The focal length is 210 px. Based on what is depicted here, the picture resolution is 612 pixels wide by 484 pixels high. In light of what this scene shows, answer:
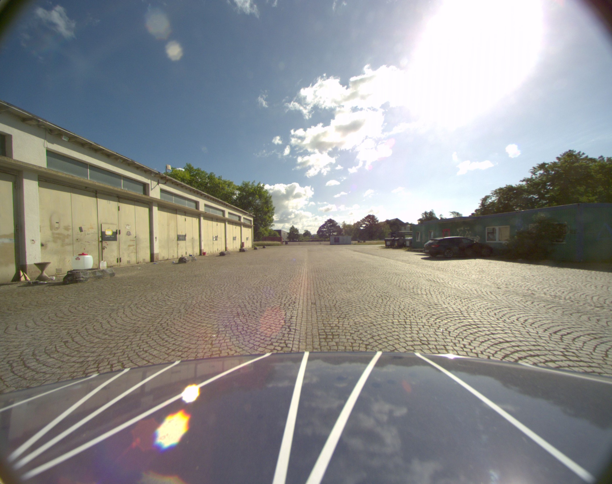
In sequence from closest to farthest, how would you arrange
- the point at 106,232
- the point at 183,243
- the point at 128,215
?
the point at 106,232
the point at 128,215
the point at 183,243

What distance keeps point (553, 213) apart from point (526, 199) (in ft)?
107

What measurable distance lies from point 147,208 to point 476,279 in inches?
680

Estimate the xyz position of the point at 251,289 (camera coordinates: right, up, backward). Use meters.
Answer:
(-1.85, -1.48, -7.14)

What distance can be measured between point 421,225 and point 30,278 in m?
28.7

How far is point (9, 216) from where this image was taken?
6983 millimetres

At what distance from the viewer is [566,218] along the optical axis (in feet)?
37.4

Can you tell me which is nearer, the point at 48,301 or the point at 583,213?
the point at 48,301

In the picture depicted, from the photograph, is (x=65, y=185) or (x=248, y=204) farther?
(x=248, y=204)

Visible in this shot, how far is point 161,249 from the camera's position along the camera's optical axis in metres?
14.2

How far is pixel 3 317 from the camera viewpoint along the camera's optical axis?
436cm

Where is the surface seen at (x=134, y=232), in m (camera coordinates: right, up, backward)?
(-9.66, 0.68, -12.00)

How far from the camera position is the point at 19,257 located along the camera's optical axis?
7233 millimetres

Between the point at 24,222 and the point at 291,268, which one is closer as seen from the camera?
the point at 24,222

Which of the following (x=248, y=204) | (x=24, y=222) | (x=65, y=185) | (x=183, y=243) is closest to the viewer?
(x=24, y=222)

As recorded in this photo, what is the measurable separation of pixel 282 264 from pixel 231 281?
223 inches

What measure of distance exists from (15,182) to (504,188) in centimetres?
5183

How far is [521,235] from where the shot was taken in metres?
12.7

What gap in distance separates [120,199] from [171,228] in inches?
168

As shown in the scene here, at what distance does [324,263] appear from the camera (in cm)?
1383

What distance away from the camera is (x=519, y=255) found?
12506 millimetres

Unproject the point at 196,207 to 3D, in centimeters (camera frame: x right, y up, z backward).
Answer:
(-977, 324, -1892)

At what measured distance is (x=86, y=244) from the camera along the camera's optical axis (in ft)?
30.9
